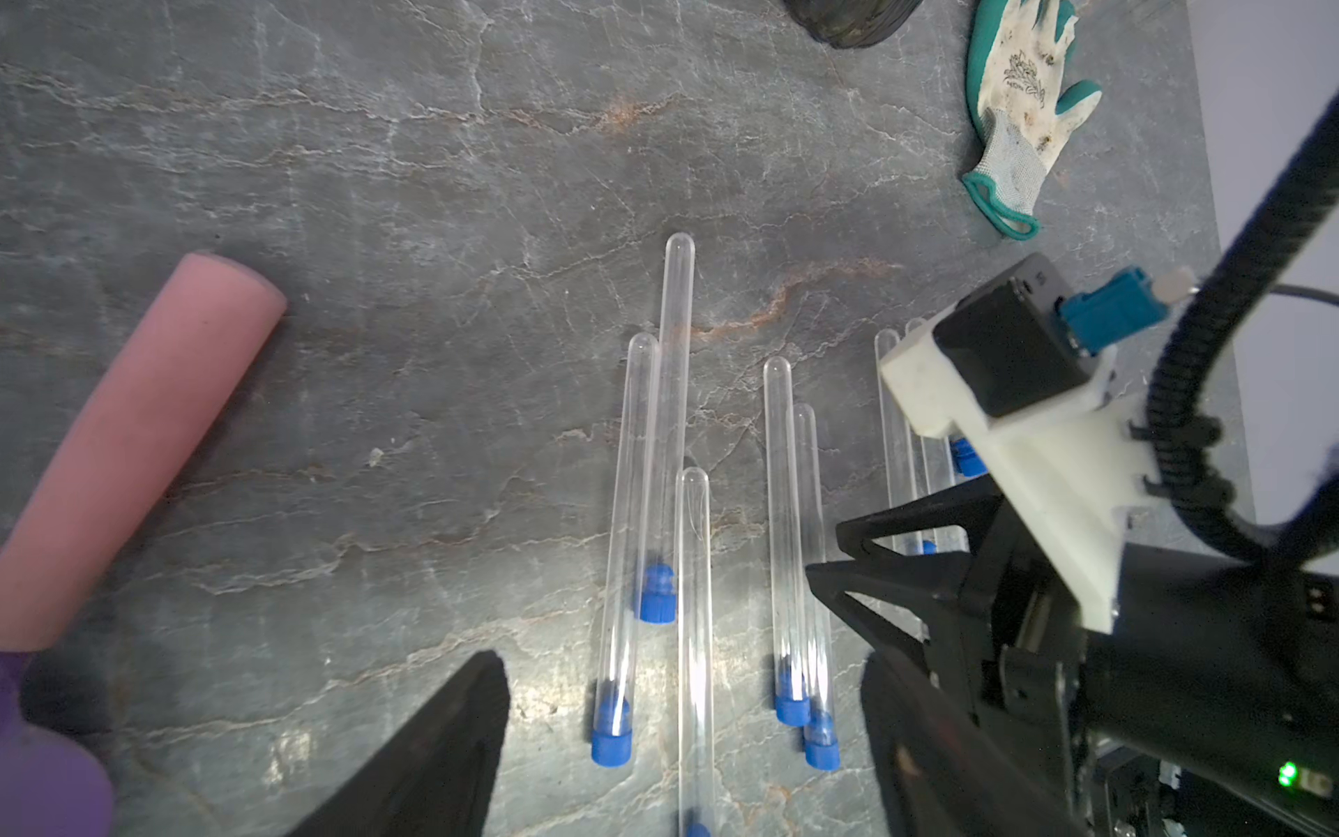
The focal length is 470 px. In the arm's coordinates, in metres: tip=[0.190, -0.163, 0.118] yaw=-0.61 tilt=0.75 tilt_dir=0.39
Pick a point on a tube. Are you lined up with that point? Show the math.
Tube: pixel (611, 727)
Where the gripper would land if lowered straight down: (559, 585)
Offset right in the picture ≈ 0.020 m
Offset up in the picture ≈ -0.051 m
Picture right, in the arm's axes = (cos(yaw), sin(yaw)) = (cos(-0.61), sin(-0.61)) = (0.820, -0.573)
Picture up, in the arm's axes = (-sin(yaw), cos(yaw)) = (0.573, 0.820)
Move = offset right * picture right + offset up * picture up = 0.020 * (0.820, -0.573) + (-0.051) * (0.573, 0.820) = (-0.013, -0.053) m
Goal = tip + move = (0.190, -0.163) + (-0.013, -0.053) = (0.177, -0.216) m
Distance to move = sqrt((-0.013)^2 + (-0.053)^2) = 0.055 m
Lined up (within 0.02 m)? 0.055 >= 0.02, so no
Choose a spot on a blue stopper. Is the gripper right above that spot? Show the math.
Blue stopper: pixel (657, 585)
Where the gripper would land if lowered straight down: (559, 585)
Offset right in the picture ≈ 0.039 m
Offset up in the picture ≈ -0.002 m
Picture right, in the arm's axes = (cos(yaw), sin(yaw)) = (cos(-0.61), sin(-0.61)) = (0.820, -0.573)
Picture up, in the arm's axes = (-sin(yaw), cos(yaw)) = (0.573, 0.820)
Move = offset right * picture right + offset up * picture up = 0.039 * (0.820, -0.573) + (-0.002) * (0.573, 0.820) = (0.031, -0.024) m
Goal = tip + move = (0.190, -0.163) + (0.031, -0.024) = (0.221, -0.187) m
Distance to move = sqrt(0.031^2 + (-0.024)^2) = 0.039 m
Lined up (within 0.02 m)? 0.039 >= 0.02, so no
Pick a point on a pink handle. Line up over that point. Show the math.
Pink handle: pixel (178, 367)
Where the gripper would land if lowered straight down: (559, 585)
Offset right in the picture ≈ -0.112 m
Offset up in the picture ≈ 0.068 m
Picture right, in the arm's axes = (cos(yaw), sin(yaw)) = (cos(-0.61), sin(-0.61)) = (0.820, -0.573)
Picture up, in the arm's axes = (-sin(yaw), cos(yaw)) = (0.573, 0.820)
Move = offset right * picture right + offset up * picture up = -0.112 * (0.820, -0.573) + 0.068 * (0.573, 0.820) = (-0.053, 0.120) m
Goal = tip + move = (0.190, -0.163) + (-0.053, 0.120) = (0.137, -0.043) m
Distance to move = sqrt((-0.053)^2 + 0.120^2) = 0.131 m
Lined up to begin with (within 0.02 m)? 0.131 >= 0.02, so no
